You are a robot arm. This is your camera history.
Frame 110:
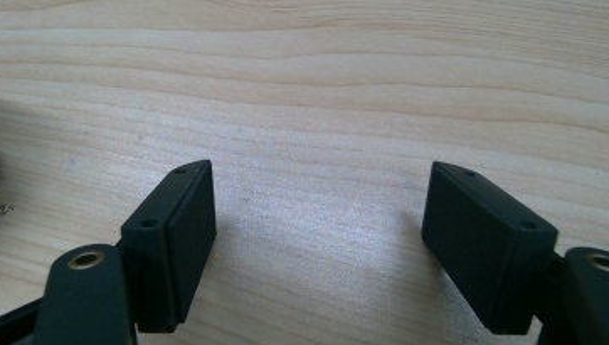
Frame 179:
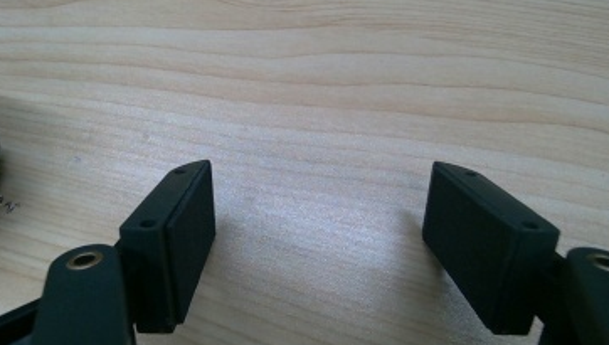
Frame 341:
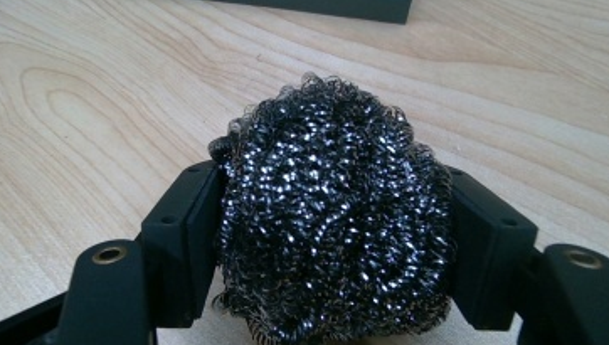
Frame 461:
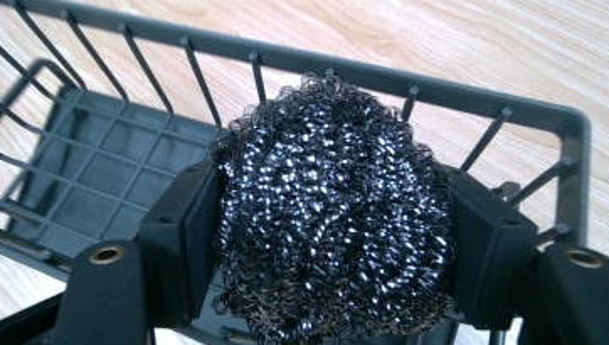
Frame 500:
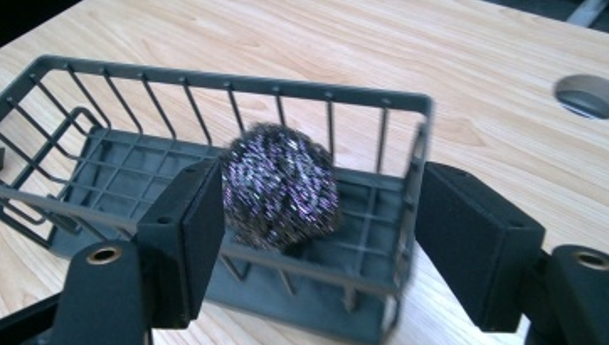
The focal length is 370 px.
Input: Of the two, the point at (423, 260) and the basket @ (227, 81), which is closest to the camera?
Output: basket @ (227, 81)
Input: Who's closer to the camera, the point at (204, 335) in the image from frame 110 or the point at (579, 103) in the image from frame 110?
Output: point at (204, 335) in the image from frame 110
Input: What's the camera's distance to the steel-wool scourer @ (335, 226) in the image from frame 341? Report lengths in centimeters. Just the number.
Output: 6.9
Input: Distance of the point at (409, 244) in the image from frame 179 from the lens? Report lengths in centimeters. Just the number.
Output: 10.7
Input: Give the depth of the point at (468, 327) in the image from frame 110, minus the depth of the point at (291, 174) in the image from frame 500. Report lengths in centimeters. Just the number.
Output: -7.2
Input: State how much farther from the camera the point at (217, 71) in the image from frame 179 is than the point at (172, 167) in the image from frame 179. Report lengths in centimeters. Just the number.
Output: 2.1
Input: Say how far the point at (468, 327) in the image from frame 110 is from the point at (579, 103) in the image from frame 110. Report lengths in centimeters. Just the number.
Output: 9.7
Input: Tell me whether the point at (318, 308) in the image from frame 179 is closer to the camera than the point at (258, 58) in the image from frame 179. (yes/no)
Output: Yes
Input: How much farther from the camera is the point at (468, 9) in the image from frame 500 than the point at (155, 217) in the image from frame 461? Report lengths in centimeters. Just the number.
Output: 30.2
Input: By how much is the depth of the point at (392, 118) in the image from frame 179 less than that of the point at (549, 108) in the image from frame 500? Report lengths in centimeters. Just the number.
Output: 15.7
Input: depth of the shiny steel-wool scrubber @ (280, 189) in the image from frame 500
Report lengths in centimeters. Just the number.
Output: 16.8
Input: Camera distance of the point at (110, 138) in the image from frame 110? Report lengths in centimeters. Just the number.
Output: 12.1
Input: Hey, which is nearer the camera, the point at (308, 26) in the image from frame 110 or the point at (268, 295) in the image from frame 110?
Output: point at (268, 295) in the image from frame 110
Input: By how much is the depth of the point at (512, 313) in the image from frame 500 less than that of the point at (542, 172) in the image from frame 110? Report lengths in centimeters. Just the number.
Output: 4.9
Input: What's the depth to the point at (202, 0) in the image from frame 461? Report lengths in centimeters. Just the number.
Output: 28.5
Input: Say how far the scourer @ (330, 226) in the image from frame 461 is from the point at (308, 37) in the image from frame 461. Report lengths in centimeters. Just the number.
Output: 22.0
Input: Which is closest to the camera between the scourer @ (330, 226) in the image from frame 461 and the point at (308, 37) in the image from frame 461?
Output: scourer @ (330, 226) in the image from frame 461
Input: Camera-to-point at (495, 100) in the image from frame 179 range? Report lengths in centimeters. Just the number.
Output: 13.6
